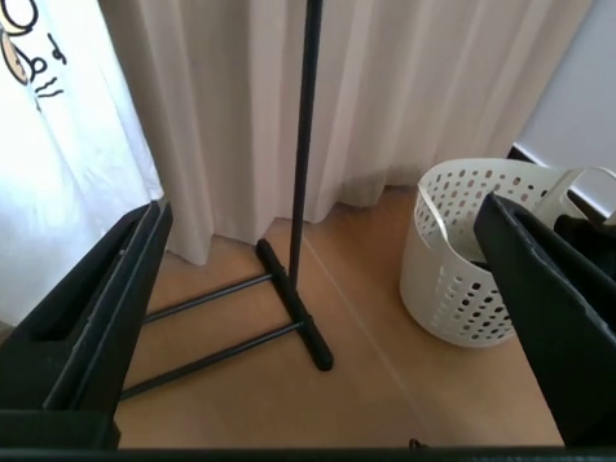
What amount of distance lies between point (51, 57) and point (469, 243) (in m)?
1.09

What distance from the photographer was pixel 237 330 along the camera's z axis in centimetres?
105.4

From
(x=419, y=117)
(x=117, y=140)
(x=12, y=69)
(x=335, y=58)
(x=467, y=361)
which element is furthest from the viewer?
(x=419, y=117)

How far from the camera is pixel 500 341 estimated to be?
1.04m

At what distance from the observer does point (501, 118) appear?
1393 mm

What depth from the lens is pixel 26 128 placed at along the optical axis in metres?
0.44

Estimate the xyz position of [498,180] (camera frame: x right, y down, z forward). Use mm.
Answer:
(482, -129, 1089)

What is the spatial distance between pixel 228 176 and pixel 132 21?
446mm

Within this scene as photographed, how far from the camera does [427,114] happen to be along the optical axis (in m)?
1.21

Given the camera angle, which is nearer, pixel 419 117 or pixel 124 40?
pixel 124 40

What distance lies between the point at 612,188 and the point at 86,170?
1.38m

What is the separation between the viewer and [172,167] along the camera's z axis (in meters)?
0.86

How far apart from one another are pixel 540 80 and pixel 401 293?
787 millimetres

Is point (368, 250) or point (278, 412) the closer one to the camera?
point (278, 412)

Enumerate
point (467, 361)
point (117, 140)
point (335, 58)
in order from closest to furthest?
point (117, 140) → point (335, 58) → point (467, 361)

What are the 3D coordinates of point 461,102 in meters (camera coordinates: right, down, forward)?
(0.446, -0.375, 1.247)

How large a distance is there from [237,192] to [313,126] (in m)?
0.25

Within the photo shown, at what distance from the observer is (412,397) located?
972 millimetres

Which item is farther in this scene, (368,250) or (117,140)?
(368,250)

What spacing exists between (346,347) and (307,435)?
0.23 meters

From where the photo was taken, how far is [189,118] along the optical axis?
0.88 metres

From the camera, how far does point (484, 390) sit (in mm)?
997

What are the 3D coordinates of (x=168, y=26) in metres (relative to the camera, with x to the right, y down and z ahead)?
(-0.237, -0.349, 0.708)
